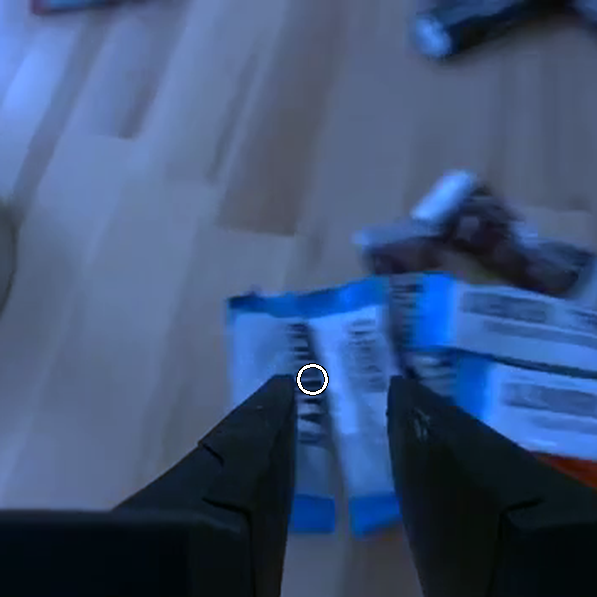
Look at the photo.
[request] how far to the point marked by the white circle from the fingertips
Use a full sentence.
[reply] The distance separating the point marked by the white circle from the fingertips is 9.7 centimeters.
